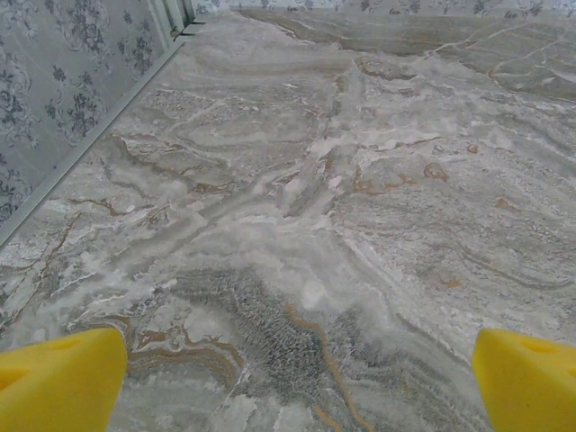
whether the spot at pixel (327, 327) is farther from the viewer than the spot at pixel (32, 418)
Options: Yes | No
Yes
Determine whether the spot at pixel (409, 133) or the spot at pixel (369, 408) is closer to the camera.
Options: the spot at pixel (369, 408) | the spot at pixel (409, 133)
the spot at pixel (369, 408)
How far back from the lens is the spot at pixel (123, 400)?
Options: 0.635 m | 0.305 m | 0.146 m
0.146 m
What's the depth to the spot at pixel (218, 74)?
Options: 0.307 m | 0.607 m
0.307 m
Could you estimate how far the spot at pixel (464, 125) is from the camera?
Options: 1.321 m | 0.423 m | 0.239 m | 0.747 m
0.239 m
